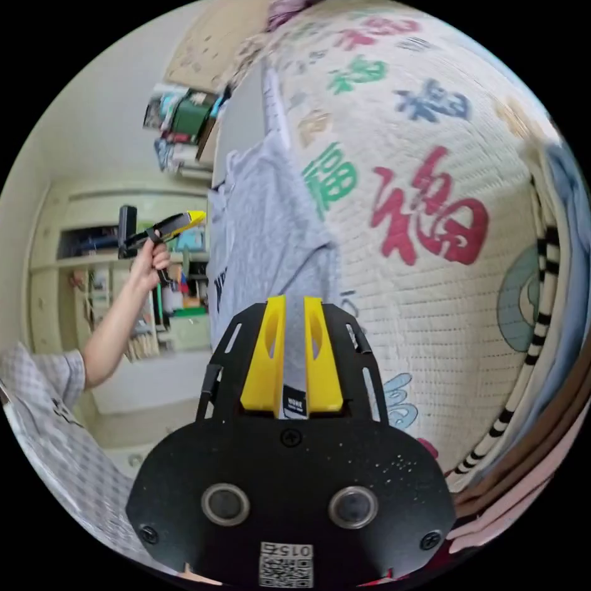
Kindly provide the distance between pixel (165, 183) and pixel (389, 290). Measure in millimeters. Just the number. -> 3746
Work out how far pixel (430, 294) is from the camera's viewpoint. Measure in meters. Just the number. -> 0.179
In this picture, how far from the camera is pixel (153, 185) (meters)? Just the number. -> 2.148
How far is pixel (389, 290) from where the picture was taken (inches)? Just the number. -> 8.7
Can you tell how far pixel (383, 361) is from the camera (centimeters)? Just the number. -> 22.8
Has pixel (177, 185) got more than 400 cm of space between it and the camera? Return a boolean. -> False
